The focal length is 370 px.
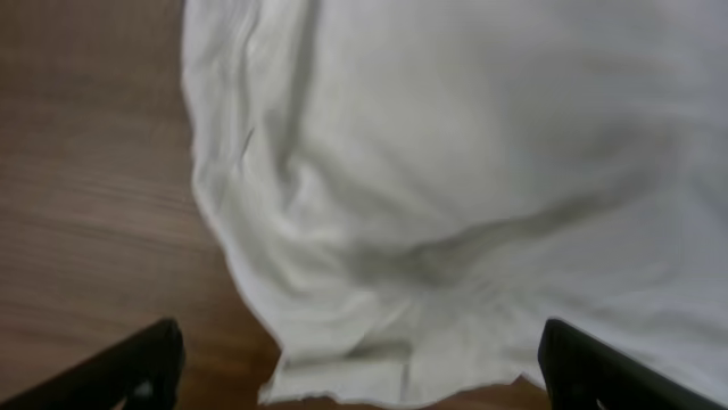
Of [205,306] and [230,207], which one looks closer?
[230,207]

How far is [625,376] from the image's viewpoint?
0.215 ft

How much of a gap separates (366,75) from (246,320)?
0.158 metres

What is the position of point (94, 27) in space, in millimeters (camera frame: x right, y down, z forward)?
(-107, -70, 144)

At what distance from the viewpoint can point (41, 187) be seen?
0.584ft

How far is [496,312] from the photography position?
218 mm

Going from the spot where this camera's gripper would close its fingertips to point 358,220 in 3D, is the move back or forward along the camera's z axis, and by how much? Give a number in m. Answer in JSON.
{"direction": "forward", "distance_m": 0.091}

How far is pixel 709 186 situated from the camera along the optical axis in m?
0.177

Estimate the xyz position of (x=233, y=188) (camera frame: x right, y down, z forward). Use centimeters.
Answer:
(-6.3, -0.8, 17.8)

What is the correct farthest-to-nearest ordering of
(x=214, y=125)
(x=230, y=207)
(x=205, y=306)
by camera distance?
(x=205, y=306), (x=230, y=207), (x=214, y=125)

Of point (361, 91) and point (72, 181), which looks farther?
point (72, 181)

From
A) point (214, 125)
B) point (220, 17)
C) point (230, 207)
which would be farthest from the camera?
point (230, 207)

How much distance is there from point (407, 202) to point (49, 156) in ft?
0.557

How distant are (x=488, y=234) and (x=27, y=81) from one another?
21.9 cm

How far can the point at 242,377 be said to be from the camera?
0.814ft

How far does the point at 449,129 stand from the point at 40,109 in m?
0.180

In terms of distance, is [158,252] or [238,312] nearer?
[158,252]

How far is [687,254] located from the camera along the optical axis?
0.197 metres

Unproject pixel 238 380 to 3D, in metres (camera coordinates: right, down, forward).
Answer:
(-0.086, 0.119, 0.249)

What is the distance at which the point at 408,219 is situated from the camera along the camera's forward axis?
7.32 inches

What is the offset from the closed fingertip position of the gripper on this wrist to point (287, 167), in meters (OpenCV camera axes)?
(-0.036, -0.051, 0.077)

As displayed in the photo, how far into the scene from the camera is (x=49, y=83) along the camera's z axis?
15.4 cm

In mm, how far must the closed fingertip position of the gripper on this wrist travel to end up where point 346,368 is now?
165

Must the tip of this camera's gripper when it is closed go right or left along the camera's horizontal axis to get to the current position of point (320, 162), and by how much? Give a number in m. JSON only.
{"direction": "left", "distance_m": 0.020}

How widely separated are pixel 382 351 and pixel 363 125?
147 mm

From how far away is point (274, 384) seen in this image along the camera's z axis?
25.1 cm

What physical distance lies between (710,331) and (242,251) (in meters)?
0.284
